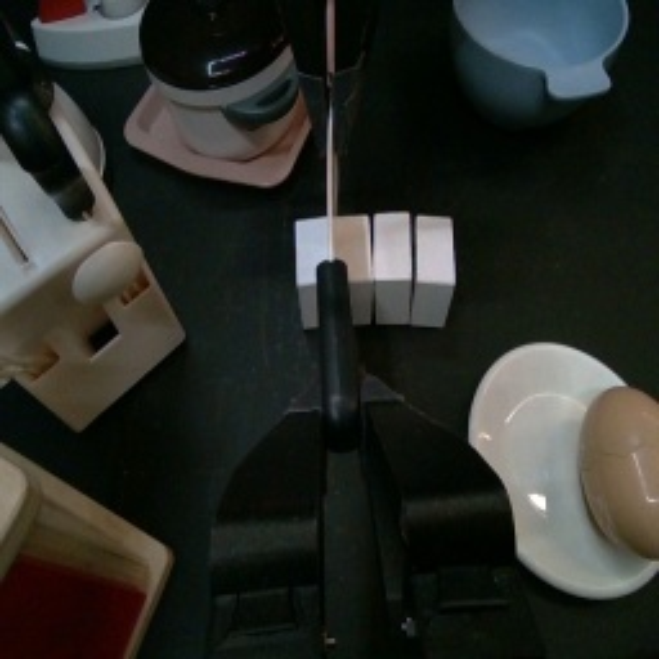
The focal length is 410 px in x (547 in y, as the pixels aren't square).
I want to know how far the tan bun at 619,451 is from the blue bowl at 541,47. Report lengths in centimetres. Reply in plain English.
The tan bun at 619,451 and the blue bowl at 541,47 sit about 24 cm from each other.

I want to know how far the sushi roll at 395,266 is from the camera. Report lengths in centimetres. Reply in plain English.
The sushi roll at 395,266 lies at roughly 20 cm from the camera.

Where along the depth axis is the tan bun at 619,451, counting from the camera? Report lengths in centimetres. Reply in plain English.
From the lens, the tan bun at 619,451 is about 16 cm away.

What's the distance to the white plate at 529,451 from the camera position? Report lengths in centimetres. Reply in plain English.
The white plate at 529,451 has a depth from the camera of 19 cm.

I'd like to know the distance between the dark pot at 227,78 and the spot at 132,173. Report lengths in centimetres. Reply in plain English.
The Euclidean distance from the dark pot at 227,78 to the spot at 132,173 measures 10 cm.

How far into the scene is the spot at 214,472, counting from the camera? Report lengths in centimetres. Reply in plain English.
The spot at 214,472 lies at roughly 20 cm from the camera.

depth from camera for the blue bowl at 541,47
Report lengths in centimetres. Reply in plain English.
The blue bowl at 541,47 has a depth from the camera of 30 cm.

